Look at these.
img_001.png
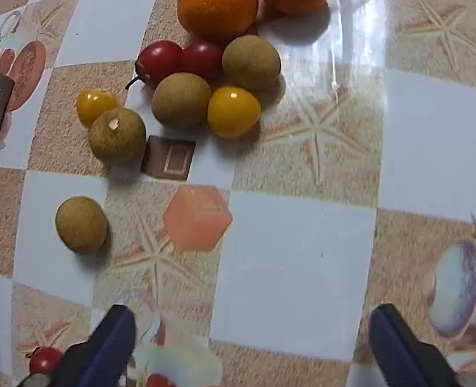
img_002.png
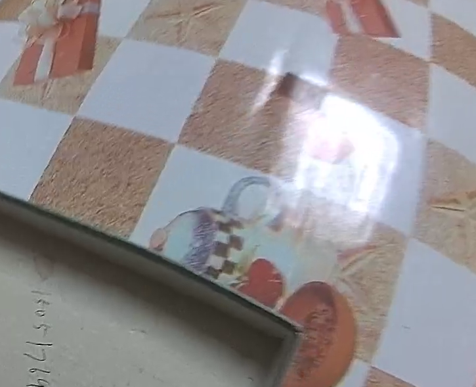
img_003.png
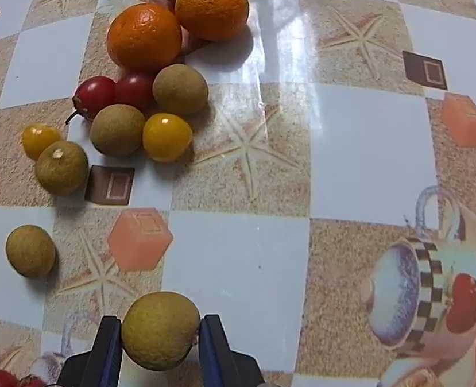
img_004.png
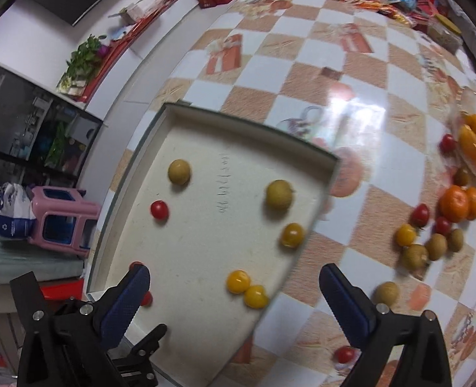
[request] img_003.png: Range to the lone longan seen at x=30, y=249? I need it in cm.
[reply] 14.2 cm
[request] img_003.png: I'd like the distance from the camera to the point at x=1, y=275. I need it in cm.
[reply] 16.1 cm
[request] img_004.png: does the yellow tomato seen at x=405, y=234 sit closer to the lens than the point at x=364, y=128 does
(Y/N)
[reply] Y
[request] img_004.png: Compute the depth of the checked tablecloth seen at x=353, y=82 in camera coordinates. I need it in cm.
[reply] 19.4 cm
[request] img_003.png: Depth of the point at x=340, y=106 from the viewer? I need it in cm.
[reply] 16.2 cm
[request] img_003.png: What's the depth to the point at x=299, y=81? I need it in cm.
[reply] 16.8 cm
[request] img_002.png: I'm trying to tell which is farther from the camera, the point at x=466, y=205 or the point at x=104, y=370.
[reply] the point at x=466, y=205
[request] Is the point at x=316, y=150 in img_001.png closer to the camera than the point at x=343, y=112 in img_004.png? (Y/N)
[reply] Y
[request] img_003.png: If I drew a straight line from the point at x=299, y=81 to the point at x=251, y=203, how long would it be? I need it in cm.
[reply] 6.6 cm
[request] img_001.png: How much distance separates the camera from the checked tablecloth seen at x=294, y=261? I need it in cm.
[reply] 14.2 cm
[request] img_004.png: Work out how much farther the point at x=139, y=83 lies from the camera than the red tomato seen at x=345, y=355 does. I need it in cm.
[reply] 109.2 cm
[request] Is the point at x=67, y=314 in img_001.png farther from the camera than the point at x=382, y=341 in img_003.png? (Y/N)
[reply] Y
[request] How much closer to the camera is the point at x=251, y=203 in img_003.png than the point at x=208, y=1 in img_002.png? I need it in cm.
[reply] 10.5 cm
